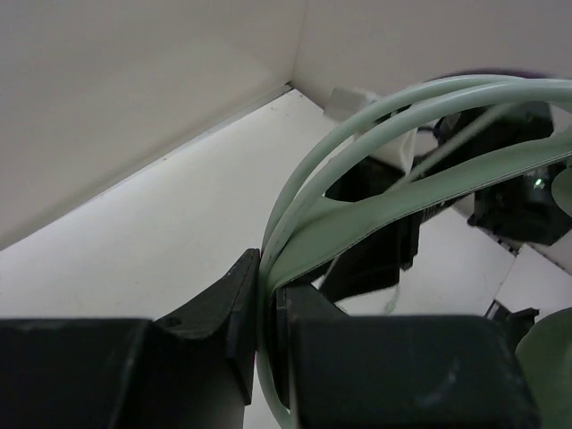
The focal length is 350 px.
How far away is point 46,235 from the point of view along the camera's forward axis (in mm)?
627

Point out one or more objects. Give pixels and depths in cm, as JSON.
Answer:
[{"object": "headband", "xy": [374, 214], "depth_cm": 10.8}]

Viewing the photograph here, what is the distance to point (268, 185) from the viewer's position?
77.5cm

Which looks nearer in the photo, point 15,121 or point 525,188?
point 525,188

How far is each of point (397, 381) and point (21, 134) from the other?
63.9 cm

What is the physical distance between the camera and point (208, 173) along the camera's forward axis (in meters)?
0.764

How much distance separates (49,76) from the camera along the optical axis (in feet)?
1.588

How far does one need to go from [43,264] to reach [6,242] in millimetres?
79

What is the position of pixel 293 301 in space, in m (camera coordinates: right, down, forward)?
(0.001, 0.021, 0.090)

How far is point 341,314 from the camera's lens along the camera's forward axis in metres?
0.080

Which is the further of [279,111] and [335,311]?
[279,111]

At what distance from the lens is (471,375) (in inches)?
1.25

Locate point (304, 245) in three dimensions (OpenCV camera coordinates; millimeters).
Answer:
(5, 8, 114)

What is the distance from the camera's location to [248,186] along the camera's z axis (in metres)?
0.764

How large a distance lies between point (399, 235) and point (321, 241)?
0.199 meters

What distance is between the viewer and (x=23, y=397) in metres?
0.030

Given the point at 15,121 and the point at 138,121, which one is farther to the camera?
the point at 138,121

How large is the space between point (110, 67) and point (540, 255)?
0.958m
